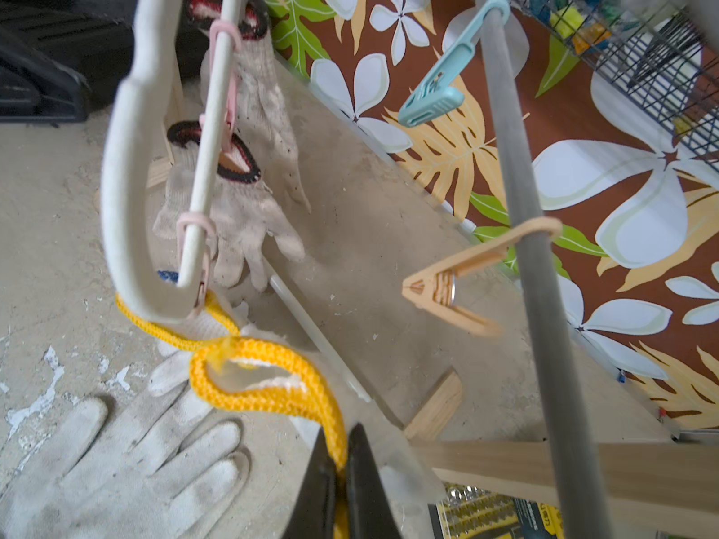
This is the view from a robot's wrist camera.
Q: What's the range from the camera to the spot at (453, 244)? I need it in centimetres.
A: 48.5cm from the camera.
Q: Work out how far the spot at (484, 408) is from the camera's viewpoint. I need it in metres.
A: 0.396m.
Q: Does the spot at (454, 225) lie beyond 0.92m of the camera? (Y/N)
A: N
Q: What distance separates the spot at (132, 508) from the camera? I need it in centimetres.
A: Around 23.6cm.
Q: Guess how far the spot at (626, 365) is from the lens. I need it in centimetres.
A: About 50.6cm.
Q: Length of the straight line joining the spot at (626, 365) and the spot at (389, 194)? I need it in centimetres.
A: I get 44.8cm.
